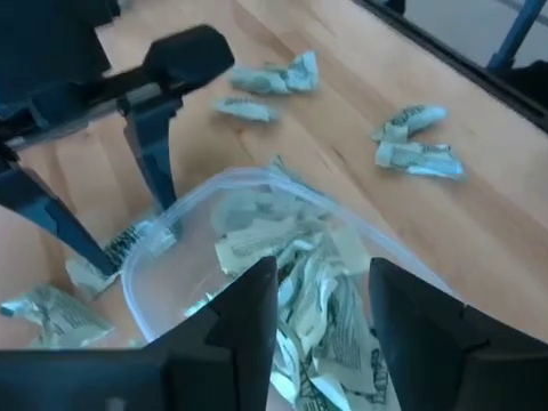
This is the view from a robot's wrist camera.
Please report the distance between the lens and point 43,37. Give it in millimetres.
approx. 132 millimetres

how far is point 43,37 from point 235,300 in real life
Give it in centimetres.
approx. 12.0 centimetres

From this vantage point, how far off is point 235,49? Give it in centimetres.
approx. 33.5 centimetres

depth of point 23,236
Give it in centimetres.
approx. 23.5 centimetres

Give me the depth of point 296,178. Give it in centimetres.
approx. 23.6 centimetres

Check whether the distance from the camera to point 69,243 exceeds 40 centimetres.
no

